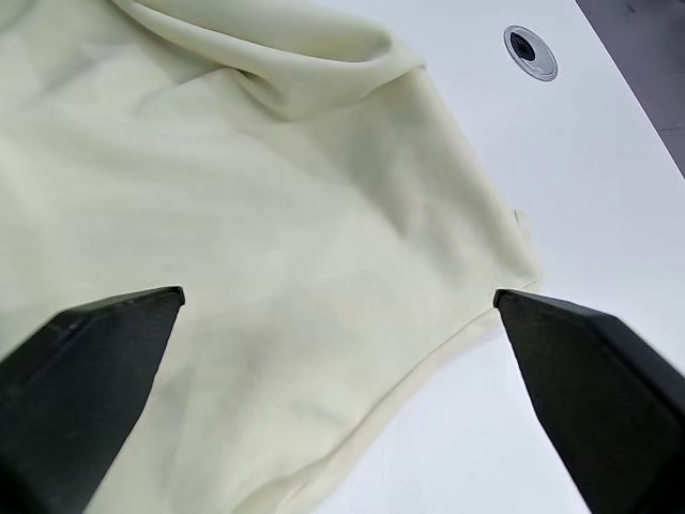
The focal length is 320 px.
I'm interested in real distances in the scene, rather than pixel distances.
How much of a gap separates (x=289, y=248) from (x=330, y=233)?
0.023 meters

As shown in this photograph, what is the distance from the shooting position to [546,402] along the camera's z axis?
7.6 centimetres

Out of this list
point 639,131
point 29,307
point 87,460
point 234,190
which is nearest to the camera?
point 87,460

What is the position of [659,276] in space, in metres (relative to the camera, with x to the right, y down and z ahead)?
(0.250, 0.002, 0.254)

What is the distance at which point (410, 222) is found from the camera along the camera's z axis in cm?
18.3

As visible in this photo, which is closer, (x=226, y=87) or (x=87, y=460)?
(x=87, y=460)

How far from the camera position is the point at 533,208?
0.223 m

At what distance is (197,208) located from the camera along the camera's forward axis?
0.148m

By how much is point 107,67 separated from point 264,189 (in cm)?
9.2

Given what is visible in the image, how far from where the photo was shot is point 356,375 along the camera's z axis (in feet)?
0.488

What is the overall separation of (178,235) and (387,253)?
4.01 inches

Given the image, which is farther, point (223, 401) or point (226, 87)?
point (226, 87)

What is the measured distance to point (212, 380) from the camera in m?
0.130

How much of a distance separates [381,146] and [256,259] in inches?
3.93

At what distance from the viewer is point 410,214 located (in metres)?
0.183

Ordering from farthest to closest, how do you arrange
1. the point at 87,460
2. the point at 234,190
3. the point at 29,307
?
the point at 234,190 → the point at 29,307 → the point at 87,460

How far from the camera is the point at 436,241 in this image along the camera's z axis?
7.20 inches

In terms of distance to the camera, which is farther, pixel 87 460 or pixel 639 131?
pixel 639 131

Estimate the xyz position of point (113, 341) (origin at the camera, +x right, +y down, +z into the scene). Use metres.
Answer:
(-0.048, 0.014, 0.069)

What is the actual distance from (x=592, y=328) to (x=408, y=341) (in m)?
0.103

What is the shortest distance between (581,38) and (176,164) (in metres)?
0.418

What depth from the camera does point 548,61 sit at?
0.292 meters

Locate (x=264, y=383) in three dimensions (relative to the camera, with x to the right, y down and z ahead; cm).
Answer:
(-3.2, 4.5, 13.5)
